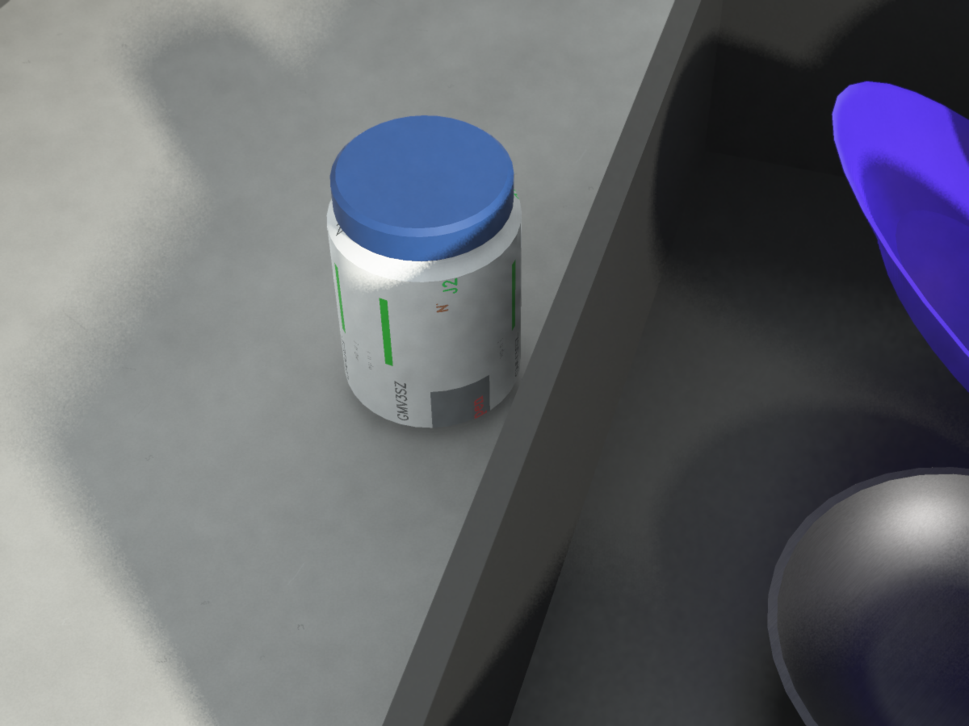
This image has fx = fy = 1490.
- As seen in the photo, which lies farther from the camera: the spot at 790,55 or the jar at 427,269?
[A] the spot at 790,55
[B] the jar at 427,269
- A
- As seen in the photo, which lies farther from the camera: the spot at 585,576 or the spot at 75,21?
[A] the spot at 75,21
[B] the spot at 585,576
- A
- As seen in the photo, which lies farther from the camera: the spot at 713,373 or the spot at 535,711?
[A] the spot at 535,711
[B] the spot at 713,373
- B
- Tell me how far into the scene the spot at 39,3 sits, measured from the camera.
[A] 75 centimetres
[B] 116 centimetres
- A
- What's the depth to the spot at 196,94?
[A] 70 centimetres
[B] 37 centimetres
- A
